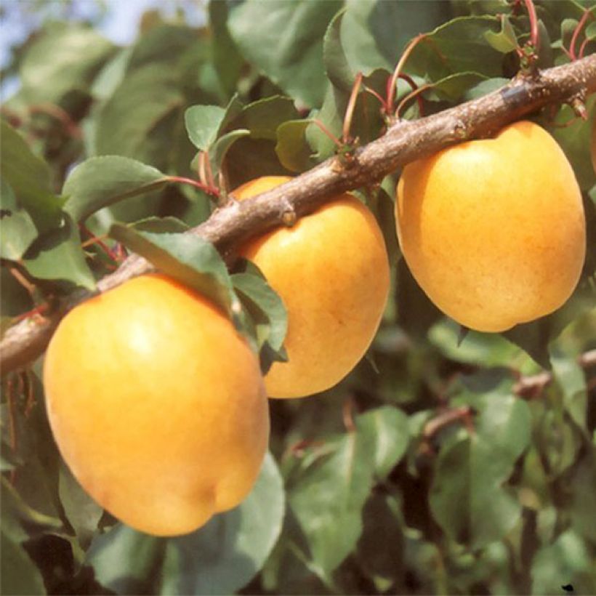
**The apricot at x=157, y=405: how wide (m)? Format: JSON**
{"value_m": 0.046}

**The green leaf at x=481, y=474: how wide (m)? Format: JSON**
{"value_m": 0.032}

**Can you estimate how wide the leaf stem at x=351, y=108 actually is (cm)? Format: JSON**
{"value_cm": 0.2}

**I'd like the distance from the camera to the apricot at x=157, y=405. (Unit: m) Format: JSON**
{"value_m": 0.322}

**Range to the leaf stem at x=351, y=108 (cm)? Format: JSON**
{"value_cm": 37.5}

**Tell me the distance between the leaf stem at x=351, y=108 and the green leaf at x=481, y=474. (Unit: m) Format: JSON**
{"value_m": 0.186}

